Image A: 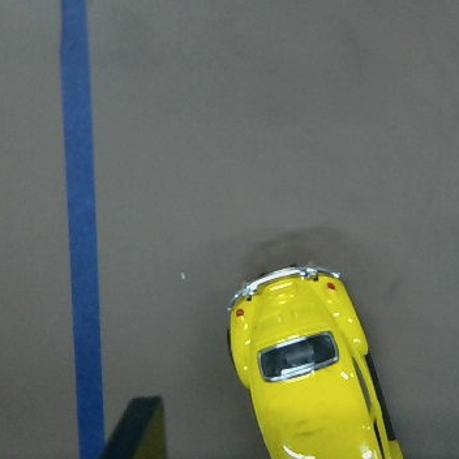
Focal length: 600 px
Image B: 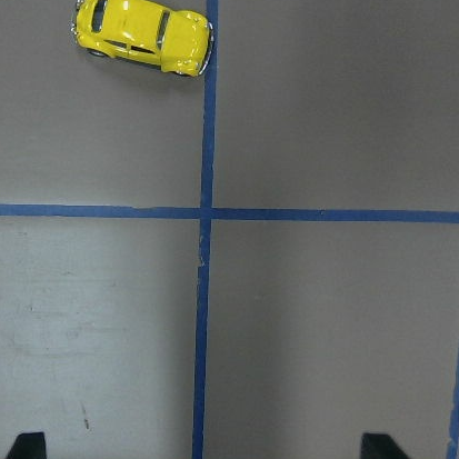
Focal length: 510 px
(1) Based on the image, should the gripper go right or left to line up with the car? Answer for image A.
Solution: left
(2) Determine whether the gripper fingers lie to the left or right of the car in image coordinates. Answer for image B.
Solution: right
